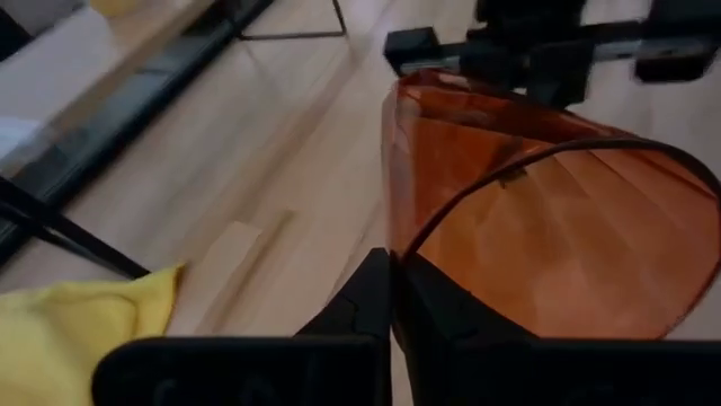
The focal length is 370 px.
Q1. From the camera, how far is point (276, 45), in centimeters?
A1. 57.7 cm

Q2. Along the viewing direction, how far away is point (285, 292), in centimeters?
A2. 28.7 cm

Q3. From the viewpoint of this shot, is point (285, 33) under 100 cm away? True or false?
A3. true

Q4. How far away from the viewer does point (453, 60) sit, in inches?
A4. 9.1 in

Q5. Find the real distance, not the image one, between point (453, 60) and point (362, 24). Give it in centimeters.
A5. 36.2 cm

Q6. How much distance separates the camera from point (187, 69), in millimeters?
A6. 580 mm

